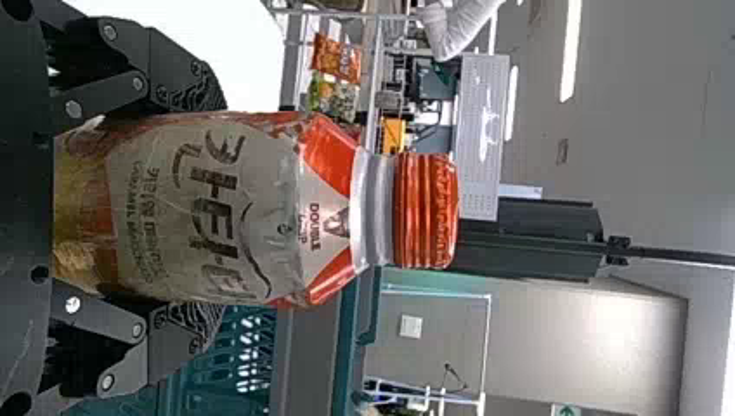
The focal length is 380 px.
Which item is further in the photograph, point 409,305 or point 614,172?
point 614,172

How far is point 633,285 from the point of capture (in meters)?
2.42

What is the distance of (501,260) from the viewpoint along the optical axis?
1578 mm

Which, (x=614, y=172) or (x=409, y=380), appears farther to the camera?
(x=614, y=172)

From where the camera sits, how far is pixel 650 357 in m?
2.12

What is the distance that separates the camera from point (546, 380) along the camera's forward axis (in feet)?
7.20

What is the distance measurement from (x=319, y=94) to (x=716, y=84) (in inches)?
89.17

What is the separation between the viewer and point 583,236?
149.4 cm

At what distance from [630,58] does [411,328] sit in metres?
2.79

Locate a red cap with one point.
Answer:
(427, 212)

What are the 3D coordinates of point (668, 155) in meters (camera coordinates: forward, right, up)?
(2.430, 1.966, 0.336)

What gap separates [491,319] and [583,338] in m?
0.53

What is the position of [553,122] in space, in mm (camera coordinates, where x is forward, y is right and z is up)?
(4385, 2186, 990)

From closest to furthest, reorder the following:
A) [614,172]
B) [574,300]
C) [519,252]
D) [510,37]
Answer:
[519,252] < [574,300] < [614,172] < [510,37]

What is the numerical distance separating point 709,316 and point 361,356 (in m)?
2.30

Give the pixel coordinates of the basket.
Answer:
(219,373)

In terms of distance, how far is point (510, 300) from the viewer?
2227 mm

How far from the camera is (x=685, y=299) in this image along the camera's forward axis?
212.4cm

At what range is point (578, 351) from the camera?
7.131 ft
